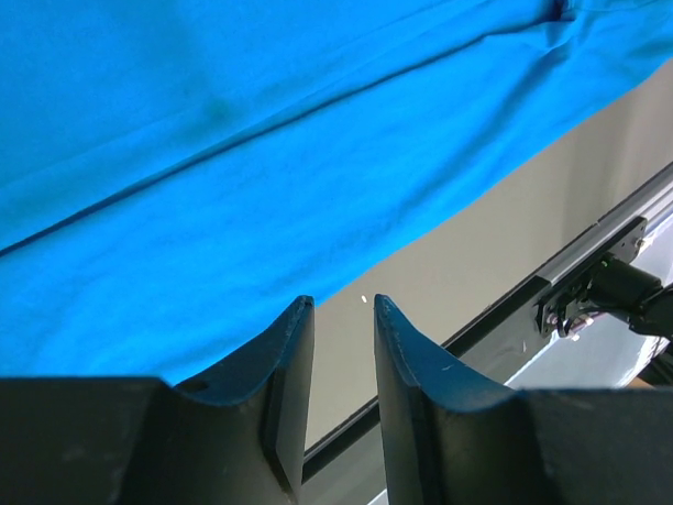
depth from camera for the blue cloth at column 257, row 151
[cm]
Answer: Its depth is about 20.8 cm.
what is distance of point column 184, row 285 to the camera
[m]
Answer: Its depth is about 0.220 m.
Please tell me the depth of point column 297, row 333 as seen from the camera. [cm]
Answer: It's about 10.5 cm away.
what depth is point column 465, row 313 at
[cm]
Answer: Looks like 40.8 cm.
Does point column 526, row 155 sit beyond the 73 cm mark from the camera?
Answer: no
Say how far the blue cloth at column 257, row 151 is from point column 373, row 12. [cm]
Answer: 8.8 cm or so.
